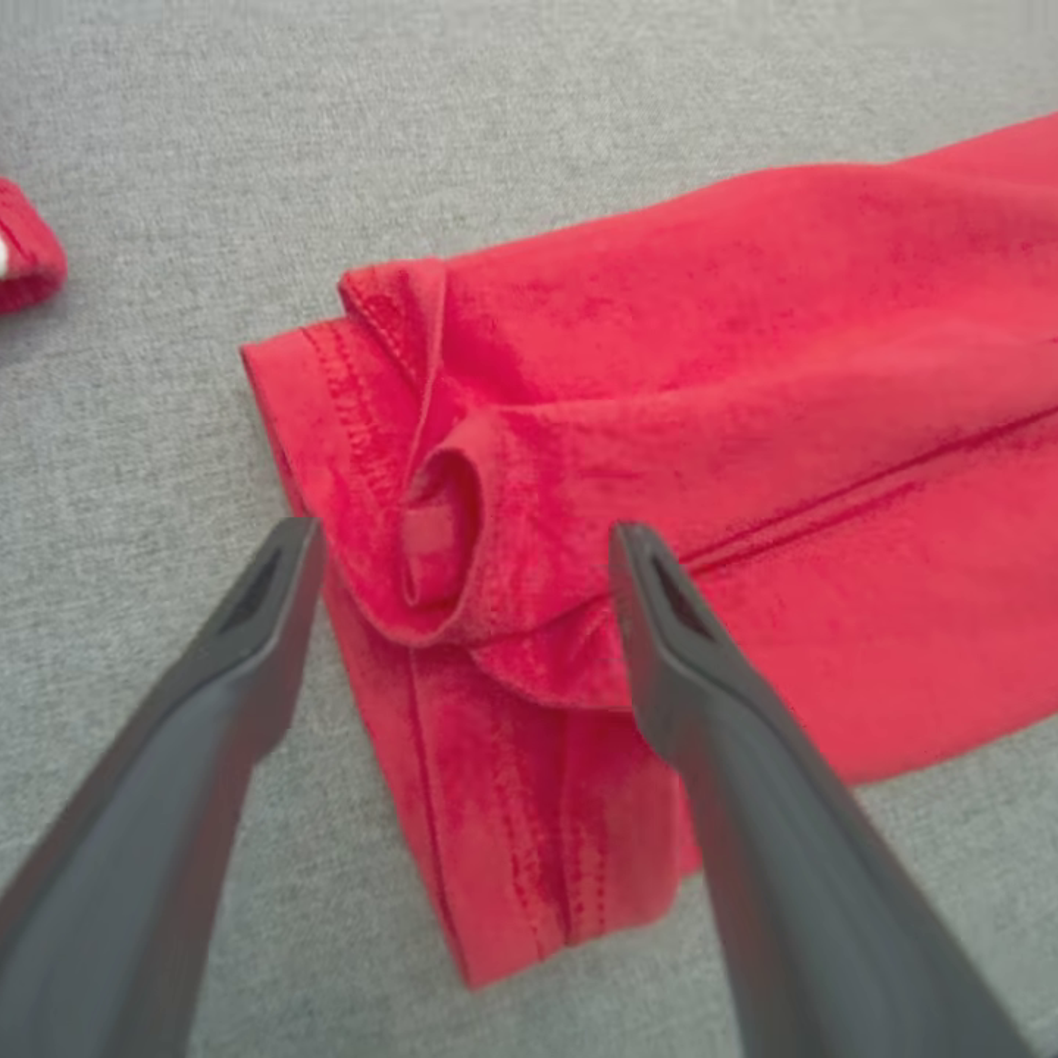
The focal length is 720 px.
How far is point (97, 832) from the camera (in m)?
0.061
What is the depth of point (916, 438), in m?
0.150
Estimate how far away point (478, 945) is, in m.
0.115
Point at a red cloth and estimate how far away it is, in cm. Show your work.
Pixel: (851, 369)
Endpoints: (783, 169), (975, 746)
Apparent span = √((975 - 783)² + (746 - 169)²) = 608 px
Actual span ≈ 13.4 cm
Distance = focal length × actual span / apparent span = 720 × 13.4 / 608 = 15.9 cm
